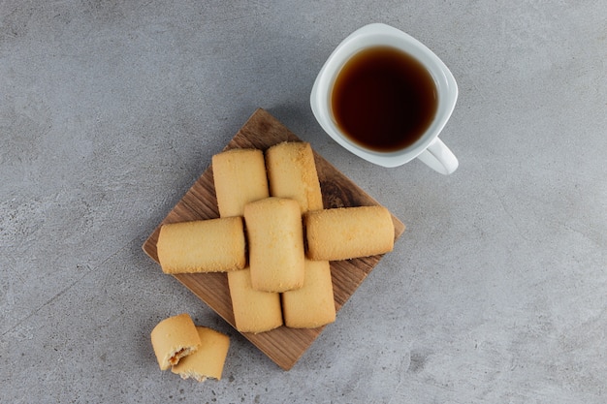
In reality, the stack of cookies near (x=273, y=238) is 163 millimeters wide.
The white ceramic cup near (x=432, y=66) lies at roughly 519 millimeters from the camera.
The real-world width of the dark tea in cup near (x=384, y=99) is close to 72 millimeters.
